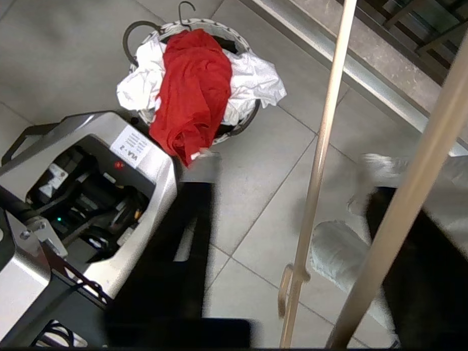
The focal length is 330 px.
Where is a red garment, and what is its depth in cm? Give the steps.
Position in the image: (194, 88)
Endpoints: (181, 159), (204, 32)
Span in the image = √((204 − 181)² + (159 − 32)²) = 129 px
Real span ≈ 38.3 cm
Depth = focal length × real span / span in the image = 330 × 38.3 / 129 = 98.0 cm
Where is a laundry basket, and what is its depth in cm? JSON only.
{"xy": [221, 32], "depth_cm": 99.5}
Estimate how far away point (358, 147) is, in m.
1.42
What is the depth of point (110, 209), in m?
1.12
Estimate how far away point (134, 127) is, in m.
1.09
